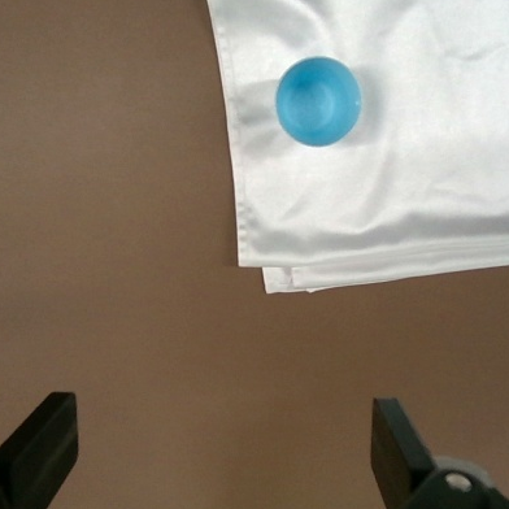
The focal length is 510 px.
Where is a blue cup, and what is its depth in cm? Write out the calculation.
Position in the image: (318, 94)
Edge pixels: (318, 57), (318, 146)
Size in pixels = 146 − 57 = 89 px
Physical size ≈ 7.5 cm
Depth = focal length × physical size ÷ size in pixels = 510 × 7.5 ÷ 89 = 43.0 cm
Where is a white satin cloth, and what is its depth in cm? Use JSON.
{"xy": [503, 37], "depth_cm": 49.3}
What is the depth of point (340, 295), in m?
0.552
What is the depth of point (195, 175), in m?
0.533
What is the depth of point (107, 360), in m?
0.578
